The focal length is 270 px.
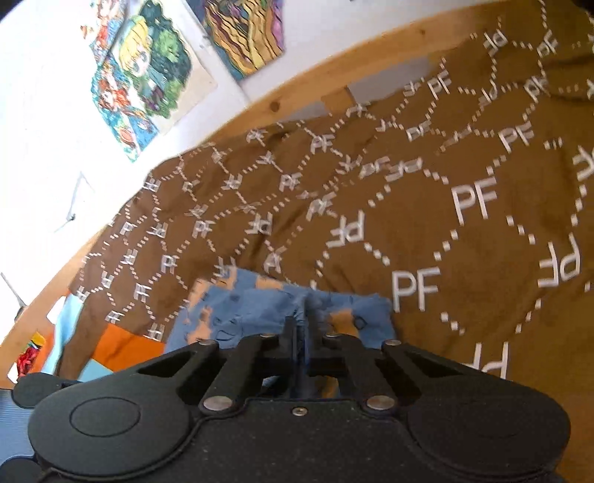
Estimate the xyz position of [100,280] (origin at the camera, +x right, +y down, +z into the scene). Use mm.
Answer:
(-355, 46, 398)

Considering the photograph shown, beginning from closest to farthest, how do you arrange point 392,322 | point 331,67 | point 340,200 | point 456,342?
1. point 456,342
2. point 392,322
3. point 340,200
4. point 331,67

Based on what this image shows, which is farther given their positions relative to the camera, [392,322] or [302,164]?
[302,164]

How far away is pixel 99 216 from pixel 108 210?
0.326 ft

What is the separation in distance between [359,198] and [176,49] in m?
0.60

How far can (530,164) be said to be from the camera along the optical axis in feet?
0.42

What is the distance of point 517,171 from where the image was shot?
0.14 m

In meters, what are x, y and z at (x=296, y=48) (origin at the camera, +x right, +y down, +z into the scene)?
(-0.009, -0.379, 0.411)

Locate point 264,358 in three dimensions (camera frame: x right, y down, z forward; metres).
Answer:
(-0.012, 0.034, 0.087)

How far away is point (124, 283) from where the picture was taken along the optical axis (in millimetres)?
388

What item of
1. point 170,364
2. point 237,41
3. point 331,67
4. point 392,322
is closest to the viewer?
point 170,364

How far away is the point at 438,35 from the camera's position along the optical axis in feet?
0.85

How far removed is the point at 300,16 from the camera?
36.1 cm

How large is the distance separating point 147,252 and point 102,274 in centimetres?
11.3

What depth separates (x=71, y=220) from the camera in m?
1.17

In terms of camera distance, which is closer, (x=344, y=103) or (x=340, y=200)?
(x=340, y=200)

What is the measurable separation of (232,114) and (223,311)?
1.637 ft

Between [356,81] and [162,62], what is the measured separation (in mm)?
500

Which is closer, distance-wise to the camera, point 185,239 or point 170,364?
point 170,364

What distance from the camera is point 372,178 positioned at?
0.788ft

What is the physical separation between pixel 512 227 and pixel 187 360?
178mm

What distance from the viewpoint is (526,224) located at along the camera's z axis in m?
0.12

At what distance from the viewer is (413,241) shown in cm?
17.6
